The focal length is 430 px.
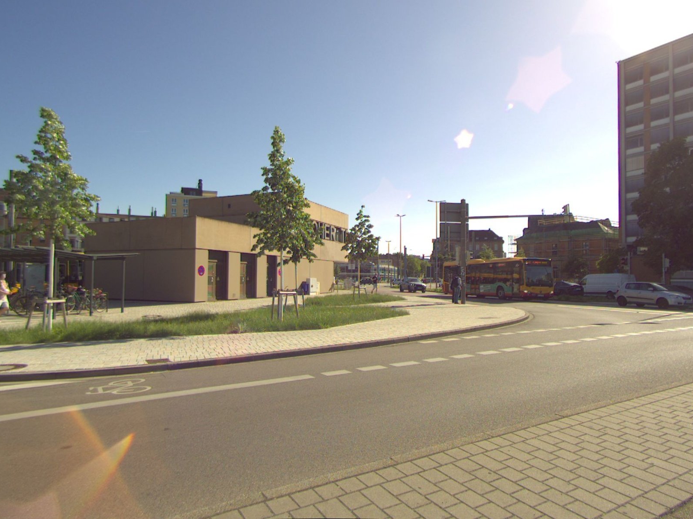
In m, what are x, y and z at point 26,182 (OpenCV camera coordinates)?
(-8.03, -1.85, 10.40)

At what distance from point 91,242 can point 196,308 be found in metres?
13.0

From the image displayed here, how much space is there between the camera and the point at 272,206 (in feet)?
42.8

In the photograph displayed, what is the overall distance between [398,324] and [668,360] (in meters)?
6.28

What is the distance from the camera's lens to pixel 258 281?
2860 cm

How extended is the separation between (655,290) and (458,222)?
38.1ft

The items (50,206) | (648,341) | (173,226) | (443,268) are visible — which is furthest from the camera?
(443,268)

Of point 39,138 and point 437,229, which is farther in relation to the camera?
point 437,229

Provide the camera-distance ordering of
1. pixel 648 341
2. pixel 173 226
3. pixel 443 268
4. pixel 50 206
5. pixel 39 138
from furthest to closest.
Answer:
pixel 443 268
pixel 173 226
pixel 39 138
pixel 50 206
pixel 648 341

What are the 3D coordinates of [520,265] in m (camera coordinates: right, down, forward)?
(12.01, 0.44, 29.98)

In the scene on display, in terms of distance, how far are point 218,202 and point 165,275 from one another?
36.9 ft

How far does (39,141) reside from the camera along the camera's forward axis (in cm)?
1096

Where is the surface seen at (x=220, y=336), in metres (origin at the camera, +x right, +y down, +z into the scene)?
(-2.99, 1.74, 9.96)

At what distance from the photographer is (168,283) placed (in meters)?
23.4

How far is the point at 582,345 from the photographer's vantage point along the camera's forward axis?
29.2 feet

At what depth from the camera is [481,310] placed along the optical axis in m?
17.7

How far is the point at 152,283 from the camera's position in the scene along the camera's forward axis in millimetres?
23852

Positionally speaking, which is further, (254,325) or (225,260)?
(225,260)

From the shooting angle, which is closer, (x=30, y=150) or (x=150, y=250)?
(x=30, y=150)

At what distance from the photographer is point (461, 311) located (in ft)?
56.5

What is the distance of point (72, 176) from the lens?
10929 millimetres

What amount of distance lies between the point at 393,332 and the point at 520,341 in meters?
2.82

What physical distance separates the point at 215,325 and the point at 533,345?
26.2ft
